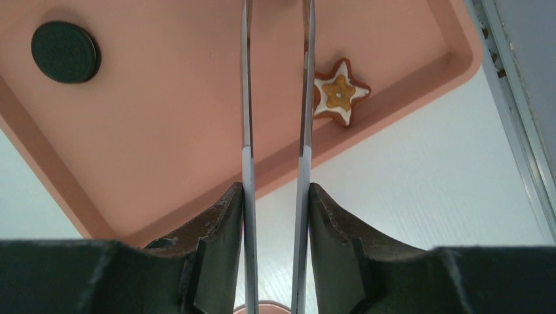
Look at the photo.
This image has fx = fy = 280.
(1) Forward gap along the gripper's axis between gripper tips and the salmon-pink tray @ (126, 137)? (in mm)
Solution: About 82 millimetres.
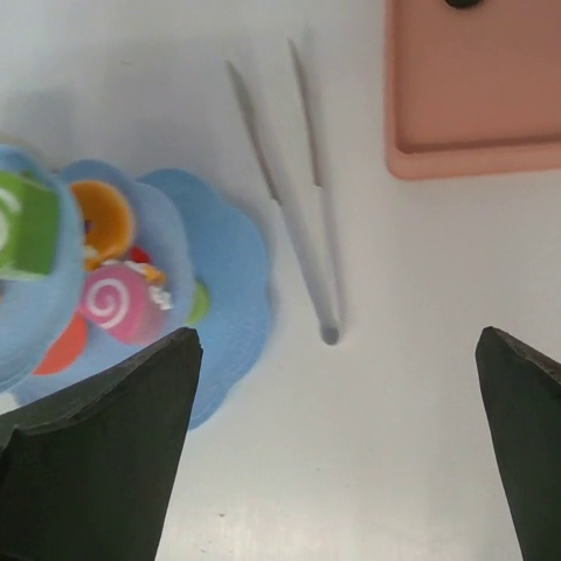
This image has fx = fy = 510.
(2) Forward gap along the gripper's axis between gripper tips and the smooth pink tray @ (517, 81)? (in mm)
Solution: About 338 millimetres.
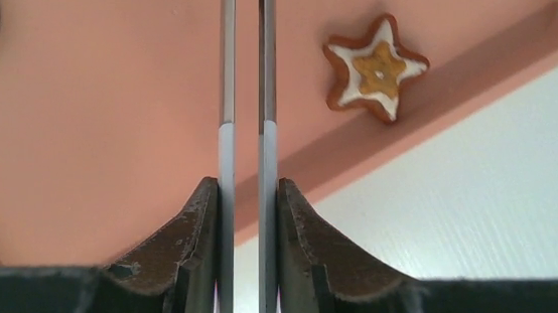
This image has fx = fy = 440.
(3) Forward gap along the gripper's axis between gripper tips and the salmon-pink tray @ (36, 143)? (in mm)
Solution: About 63 millimetres.
